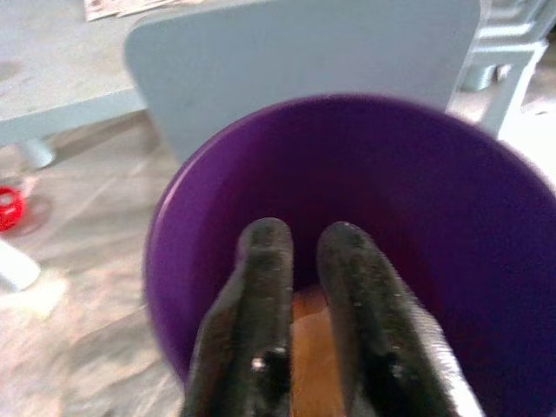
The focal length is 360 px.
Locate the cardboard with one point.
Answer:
[314, 369]

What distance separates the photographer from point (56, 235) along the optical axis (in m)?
0.97

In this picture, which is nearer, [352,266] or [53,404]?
[352,266]

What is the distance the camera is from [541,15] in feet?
2.92

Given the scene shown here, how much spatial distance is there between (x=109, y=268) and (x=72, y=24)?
1.835 ft

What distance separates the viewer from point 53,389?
751mm

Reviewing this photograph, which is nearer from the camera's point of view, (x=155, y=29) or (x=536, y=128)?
(x=155, y=29)

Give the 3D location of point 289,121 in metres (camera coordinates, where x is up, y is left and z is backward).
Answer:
(0.081, -0.008, -0.319)

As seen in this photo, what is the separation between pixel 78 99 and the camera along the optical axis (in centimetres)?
56.7

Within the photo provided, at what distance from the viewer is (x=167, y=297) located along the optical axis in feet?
0.77

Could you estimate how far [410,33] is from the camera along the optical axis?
37.2 cm

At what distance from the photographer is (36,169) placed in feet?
3.70

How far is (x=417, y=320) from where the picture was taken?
0.202ft

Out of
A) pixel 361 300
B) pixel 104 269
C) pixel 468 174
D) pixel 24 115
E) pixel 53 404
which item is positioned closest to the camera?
pixel 361 300

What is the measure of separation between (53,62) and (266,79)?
1.623 feet

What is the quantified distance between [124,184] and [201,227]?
85.7cm

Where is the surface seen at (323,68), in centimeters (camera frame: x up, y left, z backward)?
(15.6, -4.7, -38.5)

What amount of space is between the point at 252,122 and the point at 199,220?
95 mm
